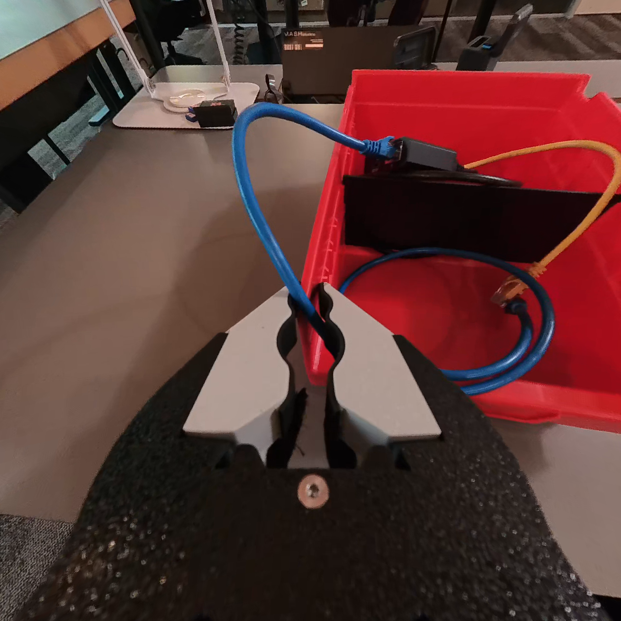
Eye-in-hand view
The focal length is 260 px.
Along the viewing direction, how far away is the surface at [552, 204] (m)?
0.184 m
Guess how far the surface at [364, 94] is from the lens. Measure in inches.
10.3 in
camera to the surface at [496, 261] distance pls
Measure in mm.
199 mm
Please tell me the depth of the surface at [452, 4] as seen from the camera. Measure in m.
2.670 m
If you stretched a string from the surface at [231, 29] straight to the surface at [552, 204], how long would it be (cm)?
416.0 cm
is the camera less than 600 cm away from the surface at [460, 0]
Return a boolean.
True
